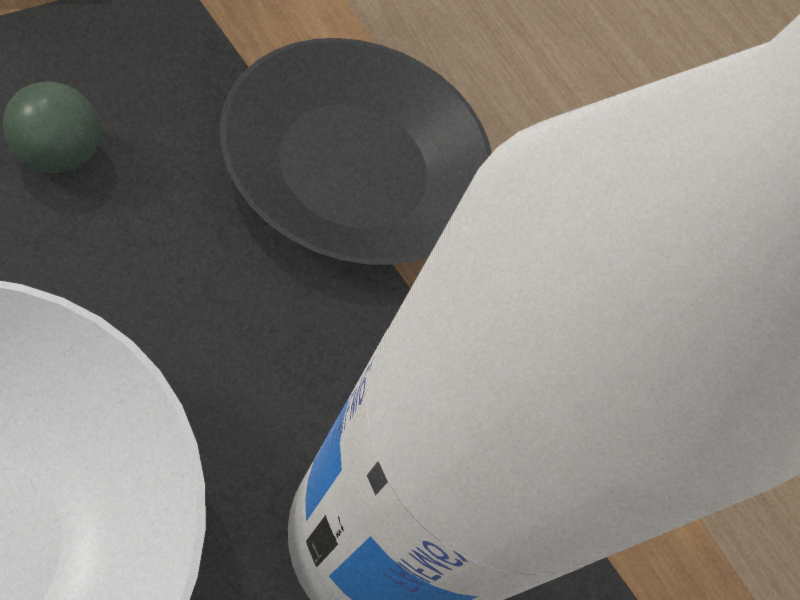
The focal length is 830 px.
which is nearer, the plate at <351, 148> or the surface at <461, 70>
Answer:
The plate at <351, 148>.
From the camera, how far is the ball at <51, 127> in meters? Round it.
Answer:
Around 0.37 m.
The surface at <738, 364> and the surface at <425, 594>: which is further from the camera?
Answer:
The surface at <425, 594>.
what depth is the surface at <301, 5> at
In meters, please. Round it.
Answer:
Around 0.50 m.
What depth would a depth sensor at the camera report for the surface at <343, 584> in meters? Round it.
Answer:
Around 0.30 m.
Tell me which of the surface at <14, 100> and the surface at <467, 574> sits nearer to the lens.
Answer:
The surface at <467, 574>.
